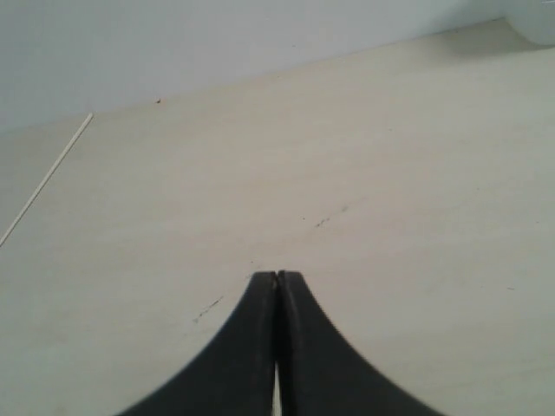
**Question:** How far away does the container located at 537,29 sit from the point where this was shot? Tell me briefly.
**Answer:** 51.1 centimetres, roughly.

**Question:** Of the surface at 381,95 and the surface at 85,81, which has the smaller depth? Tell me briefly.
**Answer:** The surface at 381,95 is nearer.

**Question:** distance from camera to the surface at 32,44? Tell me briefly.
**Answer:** Roughly 61.2 centimetres from the viewpoint.

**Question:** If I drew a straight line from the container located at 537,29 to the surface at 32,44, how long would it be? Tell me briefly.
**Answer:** Around 66.3 centimetres, point to point.

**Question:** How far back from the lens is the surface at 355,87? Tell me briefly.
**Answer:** Looks like 55.1 centimetres.

